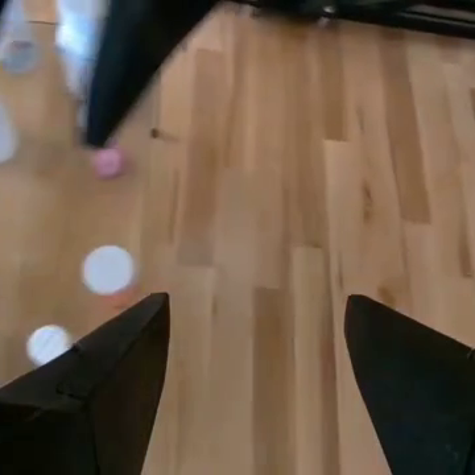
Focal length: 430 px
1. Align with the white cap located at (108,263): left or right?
Left, as far as I can tell.
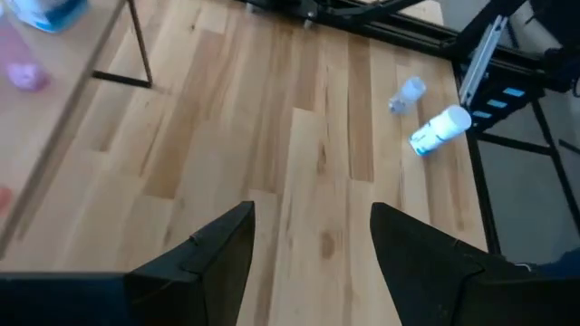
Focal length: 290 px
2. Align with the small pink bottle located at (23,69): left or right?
Left, as far as I can tell.
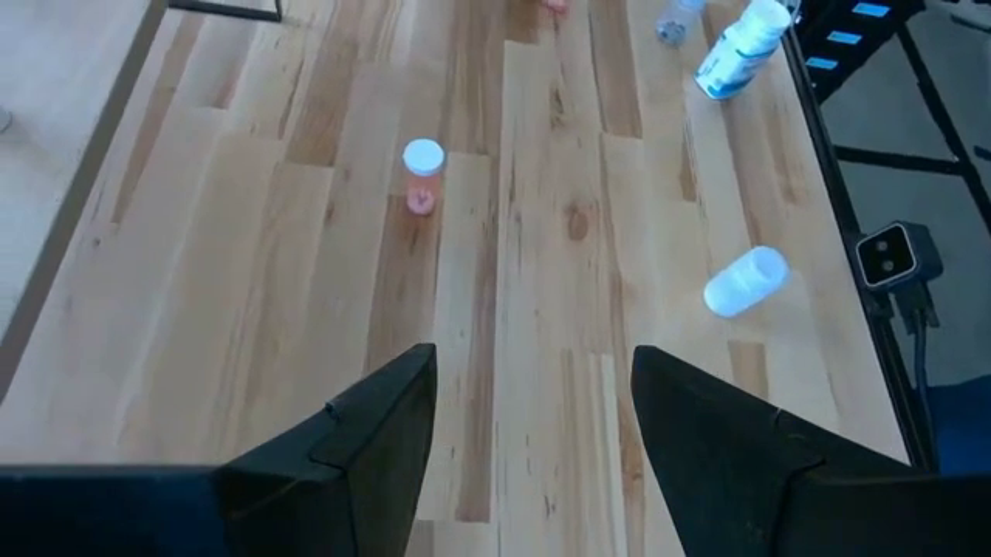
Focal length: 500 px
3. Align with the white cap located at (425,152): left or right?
Left, as far as I can tell.
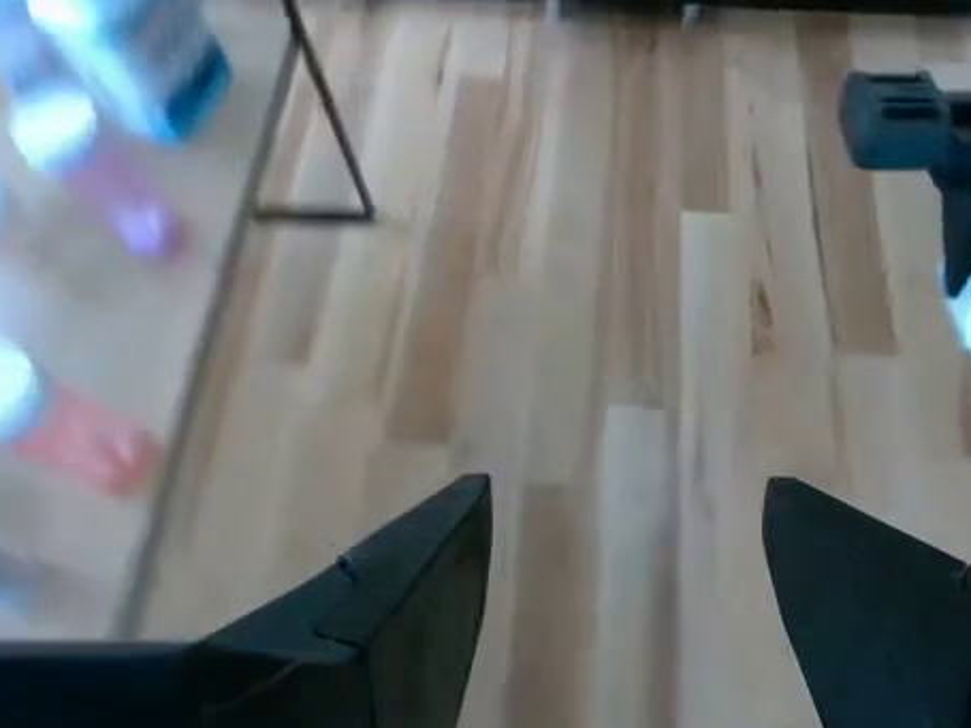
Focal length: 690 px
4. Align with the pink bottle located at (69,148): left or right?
Left, as far as I can tell.
